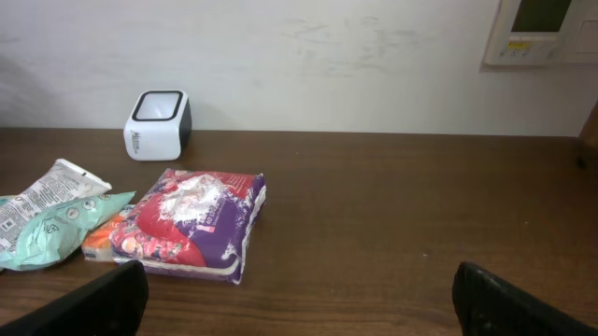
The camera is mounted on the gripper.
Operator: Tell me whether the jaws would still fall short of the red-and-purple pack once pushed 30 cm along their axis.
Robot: nope
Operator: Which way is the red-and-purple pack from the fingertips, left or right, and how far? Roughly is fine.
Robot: 10 cm to the left
